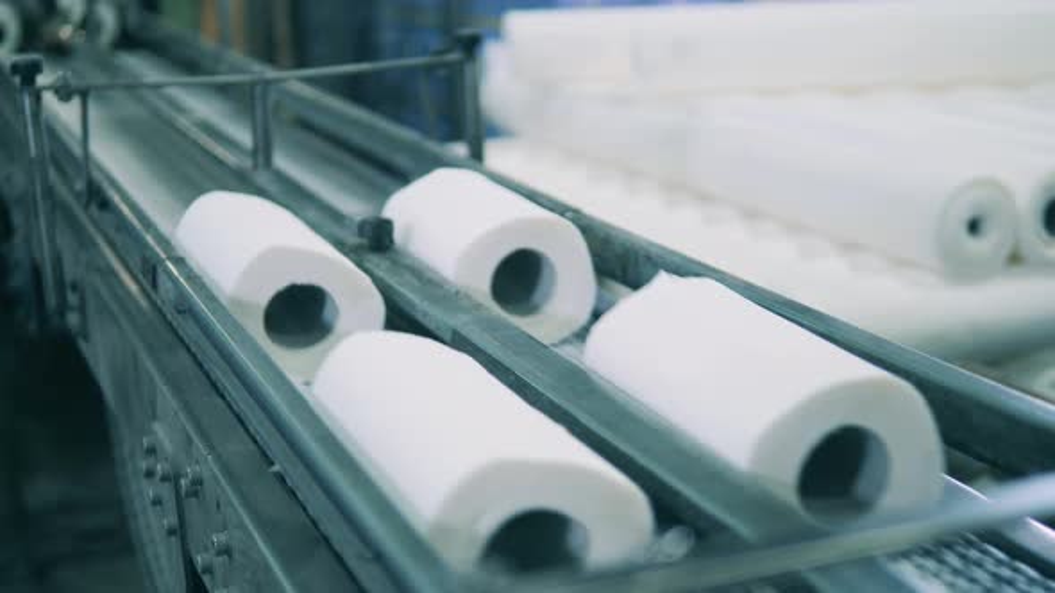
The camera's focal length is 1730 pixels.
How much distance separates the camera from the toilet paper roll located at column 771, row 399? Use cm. ~92.8 cm.
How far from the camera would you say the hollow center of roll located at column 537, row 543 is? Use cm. ~92.8 cm.
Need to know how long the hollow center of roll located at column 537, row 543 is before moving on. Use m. ~0.057 m.
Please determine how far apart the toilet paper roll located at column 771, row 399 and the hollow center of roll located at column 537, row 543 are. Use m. ~0.148 m.
